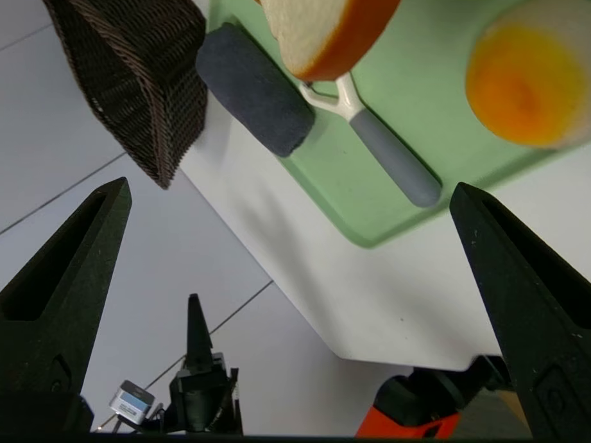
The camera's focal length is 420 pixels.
Is the dark brown wicker basket @ (129, 23) nearer to the camera than the bread @ (328, 15), or the other way round?
a: the dark brown wicker basket b: the bread
b
Figure out the length of the grey cloth @ (248, 84).
a: 37.8 cm b: 65.2 cm c: 21.9 cm d: 12.7 cm
d
How wide is the grey cloth @ (248, 84) from the gripper's point of view?
a: 18.1 cm b: 32.3 cm c: 10.2 cm d: 5.7 cm
d
What distance separates the grey cloth @ (248, 84) from the camera?
a: 20.4 cm b: 62.8 cm c: 35.8 cm
c
